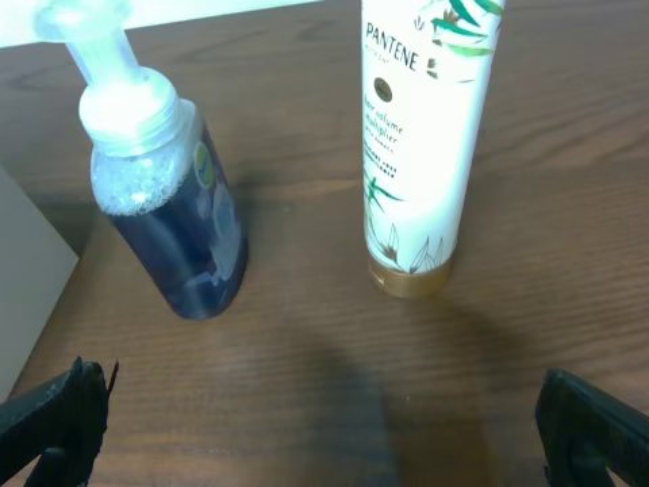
> In a mirror-image copy of this picture, where would the foam pump bottle near (157, 177) be relative to the white Pantene tube: right or left?
1) right
2) left
1
> If the image were flipped so that left becomes right, which side of the white Pantene tube would the foam pump bottle near (157, 177) be on, left or right?
1) left
2) right
2
